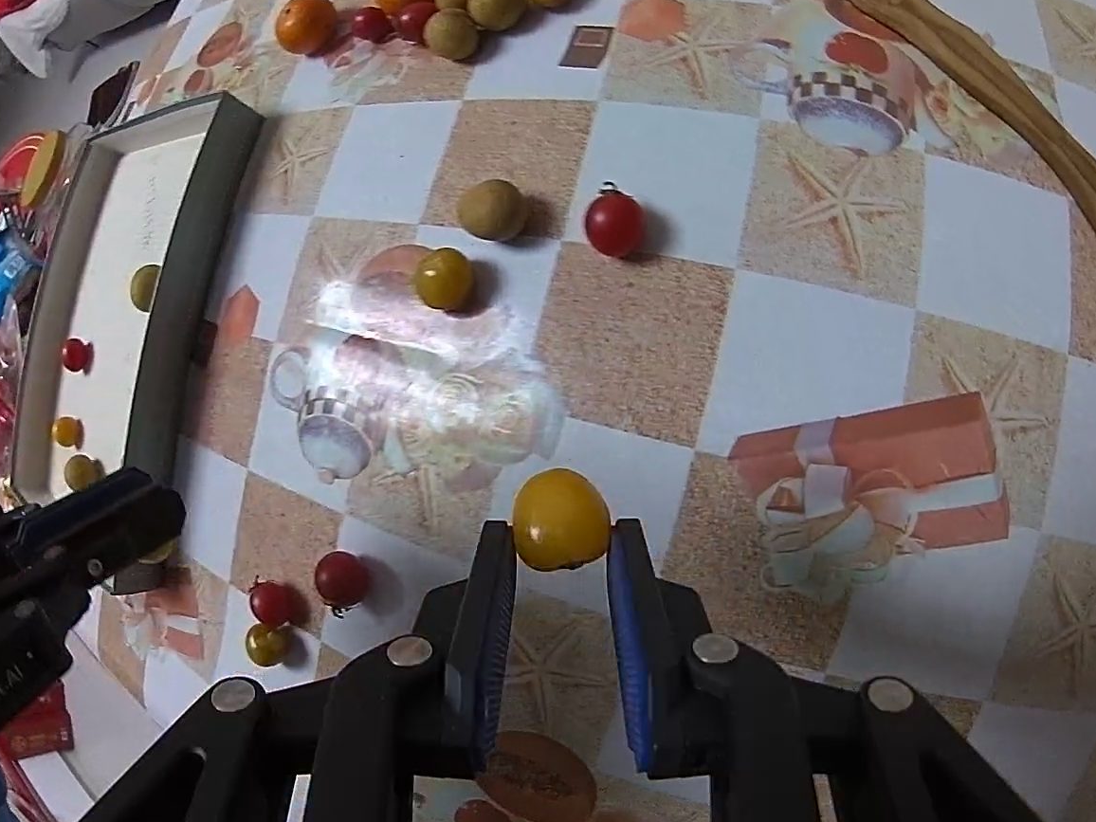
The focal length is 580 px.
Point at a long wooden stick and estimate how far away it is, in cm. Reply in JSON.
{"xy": [895, 5], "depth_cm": 17.2}
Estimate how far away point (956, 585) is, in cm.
15.5
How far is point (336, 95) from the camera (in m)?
0.27
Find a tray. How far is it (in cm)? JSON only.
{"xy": [153, 192], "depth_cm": 31.4}
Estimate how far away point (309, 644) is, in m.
0.23
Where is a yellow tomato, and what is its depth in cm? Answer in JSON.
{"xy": [563, 522], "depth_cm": 11.4}
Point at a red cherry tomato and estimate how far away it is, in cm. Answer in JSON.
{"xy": [616, 218], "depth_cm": 19.1}
